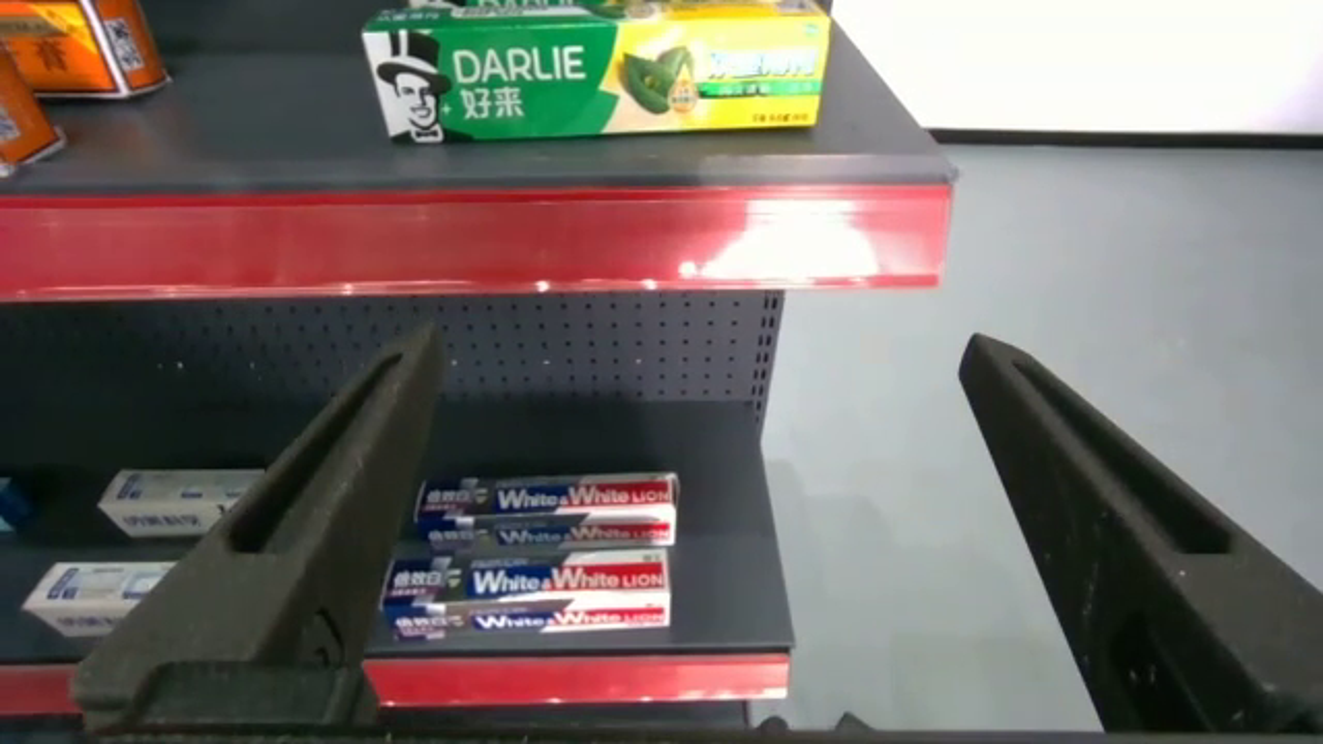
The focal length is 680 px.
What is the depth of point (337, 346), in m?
0.683
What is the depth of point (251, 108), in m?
0.322
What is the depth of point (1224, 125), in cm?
210.3
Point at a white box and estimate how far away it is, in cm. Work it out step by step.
Pixel: (162, 503)
Endpoints: (180, 472), (180, 536)
Size in pixels = 536 − 472 = 64 px
Real size ≈ 6.1 cm
Distance from the camera = focal length × real size / size in pixels = 680 × 6.1 / 64 = 64.8 cm
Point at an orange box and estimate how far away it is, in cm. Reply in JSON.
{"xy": [79, 42], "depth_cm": 31.2}
